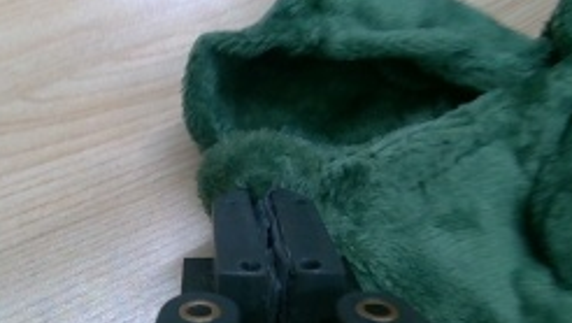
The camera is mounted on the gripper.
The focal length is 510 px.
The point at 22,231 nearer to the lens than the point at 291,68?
Yes
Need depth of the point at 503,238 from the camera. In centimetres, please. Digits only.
13.4
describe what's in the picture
A black two-fingered gripper is at the edge of a fuzzy dark green piece of fabric lying on a light wood-grain surface.
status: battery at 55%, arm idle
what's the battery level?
55%
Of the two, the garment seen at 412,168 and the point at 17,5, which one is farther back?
point at 17,5
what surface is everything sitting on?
light wood-grain surface
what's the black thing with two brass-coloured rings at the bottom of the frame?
It's the gripper, with its two fingers close together.
